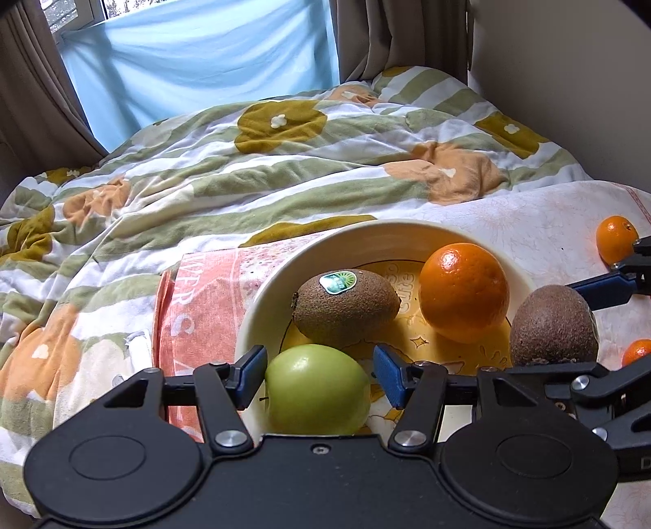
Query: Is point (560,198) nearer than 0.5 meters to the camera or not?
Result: Yes.
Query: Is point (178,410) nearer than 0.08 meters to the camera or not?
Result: No.
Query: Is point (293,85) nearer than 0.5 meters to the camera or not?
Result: No.
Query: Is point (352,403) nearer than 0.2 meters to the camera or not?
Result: Yes.
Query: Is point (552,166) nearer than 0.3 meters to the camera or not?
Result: No.
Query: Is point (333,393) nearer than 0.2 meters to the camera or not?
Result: Yes.
